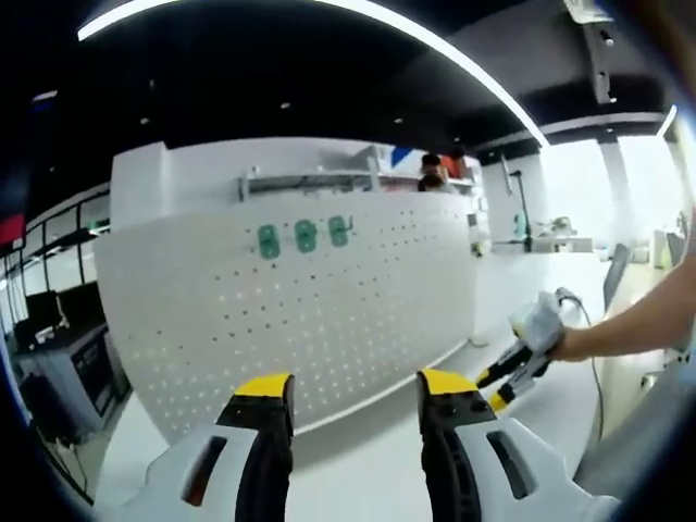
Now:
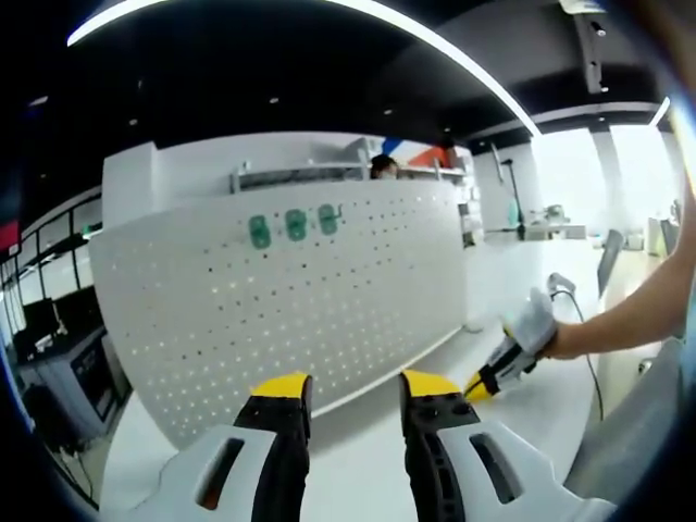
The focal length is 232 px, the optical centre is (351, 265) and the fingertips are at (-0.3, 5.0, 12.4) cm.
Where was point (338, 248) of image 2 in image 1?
[348, 260]
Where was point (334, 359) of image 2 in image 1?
[339, 371]
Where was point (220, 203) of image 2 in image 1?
[229, 211]
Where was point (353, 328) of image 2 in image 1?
[360, 341]
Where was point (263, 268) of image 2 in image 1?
[271, 278]
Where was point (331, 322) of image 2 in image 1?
[337, 334]
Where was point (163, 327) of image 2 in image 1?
[167, 334]
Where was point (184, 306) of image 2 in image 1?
[189, 313]
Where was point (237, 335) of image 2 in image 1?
[242, 344]
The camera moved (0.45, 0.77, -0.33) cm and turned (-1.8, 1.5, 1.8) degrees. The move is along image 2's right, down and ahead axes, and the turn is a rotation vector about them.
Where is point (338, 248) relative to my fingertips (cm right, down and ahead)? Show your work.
Match in image 1: (348, 260)
Lens distortion: small
With the camera's turn undone = (348, 260) rotated by (1.8, -1.5, -1.8) degrees = (342, 253)
Parallax in y = 253 - 248 = 5 px, too small to triangulate
Estimated depth ~ 35.1 cm
Right of the camera = (x - centre x) * depth / focal length = (338 - 351) * 35.1 / 232 = -2.0 cm
Down from the camera = (y - centre y) * depth / focal length = (248 - 265) * 35.1 / 232 = -2.6 cm
Offset = (right, down, depth) - fingertips = (-2.0, -2.6, 35.1) - (-0.3, 5.0, 12.4) = (-1.7, -7.6, 22.7) cm
Would closing now pinch that exact spot? no
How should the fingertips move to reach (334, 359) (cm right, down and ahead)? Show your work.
Match in image 1: (339, 371)
Lens distortion: small
With the camera's turn undone = (339, 371) rotated by (1.8, -1.5, -1.8) degrees = (336, 363)
Parallax in y = 363 - 359 = 4 px, too small to triangulate
Estimated depth ~ 35.5 cm
Right of the camera ~ -2.8 cm
Down from the camera ~ 15.2 cm
Offset = (right, down, depth) - fingertips = (-2.8, 15.2, 35.5) - (-0.3, 5.0, 12.4) = (-2.5, 10.2, 23.1) cm
Would closing now pinch that exact spot? no
